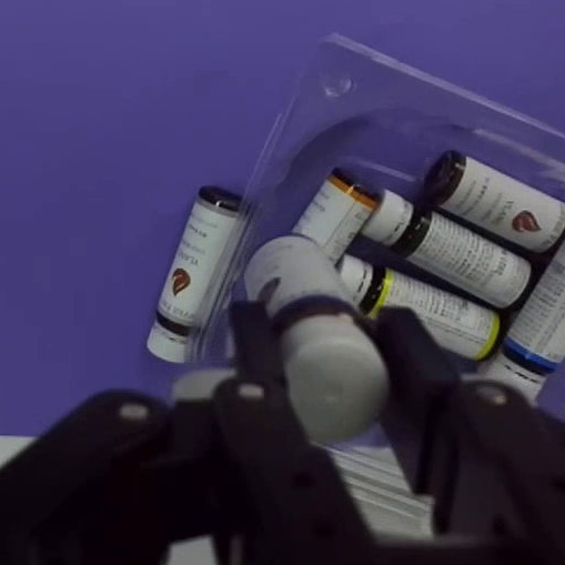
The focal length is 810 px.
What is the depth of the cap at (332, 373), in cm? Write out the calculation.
Physical span: about 2.5 cm
Edge pixels: (305, 318), (361, 432)
Apparent span = sqrt((361 - 305)^2 + (432 - 318)^2) = 127 px
Distance from the camera = focal length * physical span / apparent span = 810 * 2.5 / 127 = 15.9 cm
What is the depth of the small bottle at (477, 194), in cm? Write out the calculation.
Physical span: about 6.2 cm
Edge pixels: (428, 171), (564, 234)
Apparent span = sqrt((564 - 428)^2 + (234 - 171)^2) = 150 px
Distance from the camera = focal length * physical span / apparent span = 810 * 6.2 / 150 = 33.5 cm
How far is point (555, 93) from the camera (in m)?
0.354
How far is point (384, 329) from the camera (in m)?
0.166
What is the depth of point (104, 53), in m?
0.350
